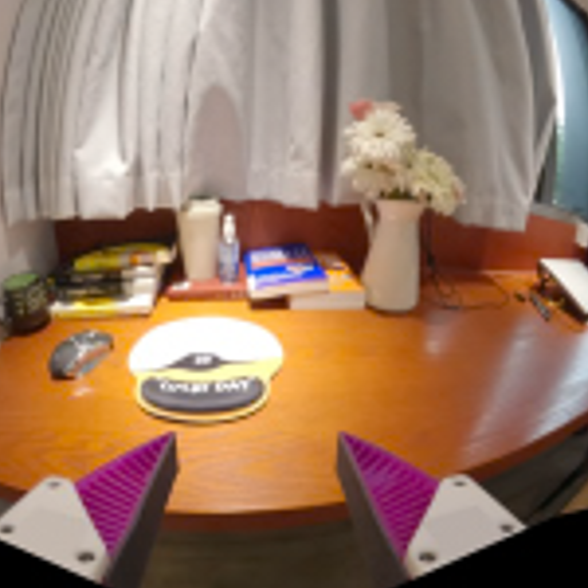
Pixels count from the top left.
Operator: Does point (307, 60) fall at a range of less than 100 centimetres from the camera?
Robot: Yes.
Operator: Of point (354, 354) and point (182, 299), which is a longer way from the camera?
Robot: Point (182, 299) is further away.
Operator: Checking: how far is point (245, 405) from my camera right now (cm)?
Robot: Its depth is about 40.0 centimetres.
Operator: For this image, determine the depth of point (307, 25). I need it in cm.
Robot: Point (307, 25) sits about 48.9 centimetres away.
Operator: Which is nearer in depth, point (9, 390) or point (115, 56)?
Robot: Point (9, 390).
Operator: dist point (307, 60) to point (354, 354) (cm)?
Robot: About 51.7 centimetres.
